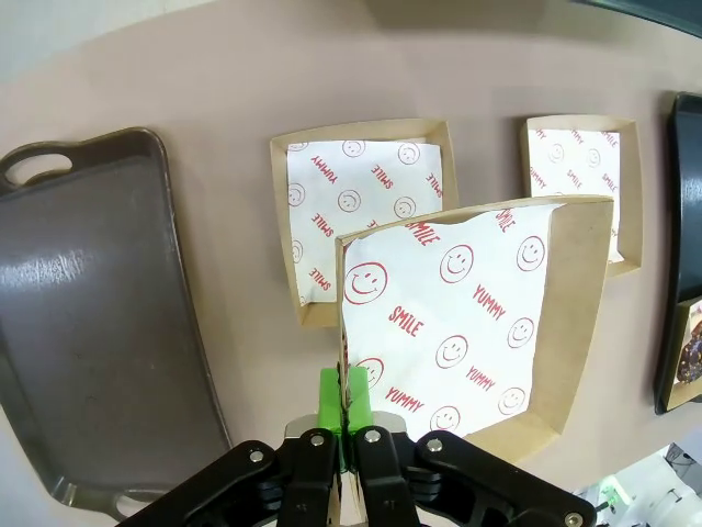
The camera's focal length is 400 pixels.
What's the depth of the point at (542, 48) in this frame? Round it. Roughly 29 cm
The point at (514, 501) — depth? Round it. Roughly 7 cm
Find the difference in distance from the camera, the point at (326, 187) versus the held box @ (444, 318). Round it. Roughly 16 cm
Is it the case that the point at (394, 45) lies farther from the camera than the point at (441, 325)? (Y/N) Y
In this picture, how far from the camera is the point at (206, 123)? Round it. Roughly 29 cm
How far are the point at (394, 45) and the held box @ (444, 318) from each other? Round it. Roughly 24 cm
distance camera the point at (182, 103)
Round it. Roughly 28 cm
